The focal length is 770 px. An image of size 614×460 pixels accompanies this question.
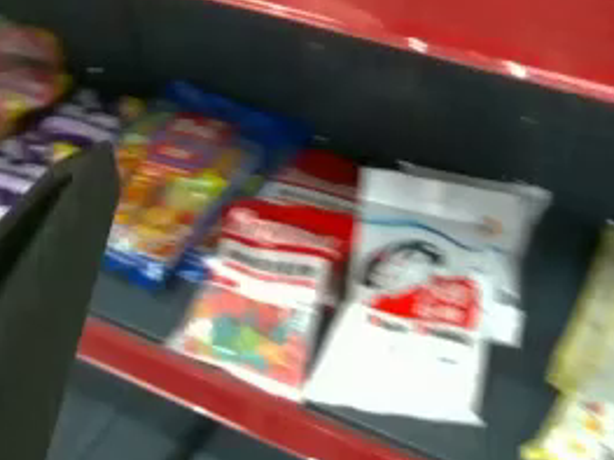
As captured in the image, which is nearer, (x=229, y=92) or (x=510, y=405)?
(x=510, y=405)

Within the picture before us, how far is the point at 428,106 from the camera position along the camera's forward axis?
740mm

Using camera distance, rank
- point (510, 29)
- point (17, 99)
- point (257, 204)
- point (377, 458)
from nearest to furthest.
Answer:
point (510, 29), point (377, 458), point (257, 204), point (17, 99)

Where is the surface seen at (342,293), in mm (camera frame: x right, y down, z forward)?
(32, 55, 680)

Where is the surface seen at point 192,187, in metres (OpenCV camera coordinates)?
(-0.111, -0.042, 0.764)

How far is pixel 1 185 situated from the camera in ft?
2.644

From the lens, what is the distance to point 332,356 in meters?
0.639

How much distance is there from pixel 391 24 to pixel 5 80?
753mm

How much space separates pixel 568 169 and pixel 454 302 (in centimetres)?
18.6

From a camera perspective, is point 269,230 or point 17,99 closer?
point 269,230

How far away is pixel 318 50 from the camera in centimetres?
75.7

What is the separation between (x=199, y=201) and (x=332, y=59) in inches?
7.55

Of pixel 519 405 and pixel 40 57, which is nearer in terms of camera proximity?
pixel 519 405

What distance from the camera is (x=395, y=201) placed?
699 mm

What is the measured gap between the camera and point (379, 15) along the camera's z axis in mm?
301

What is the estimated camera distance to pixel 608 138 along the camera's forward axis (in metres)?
0.668

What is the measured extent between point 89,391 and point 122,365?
408 mm

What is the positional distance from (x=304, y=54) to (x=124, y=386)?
0.552 meters

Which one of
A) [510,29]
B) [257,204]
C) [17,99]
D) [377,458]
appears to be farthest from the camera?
[17,99]

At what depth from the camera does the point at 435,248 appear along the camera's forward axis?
0.668 m

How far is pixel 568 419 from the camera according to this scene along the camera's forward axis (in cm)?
58.1

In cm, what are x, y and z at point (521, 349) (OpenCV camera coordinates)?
(18.3, 10.1, 64.7)

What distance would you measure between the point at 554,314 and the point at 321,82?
32.5 cm
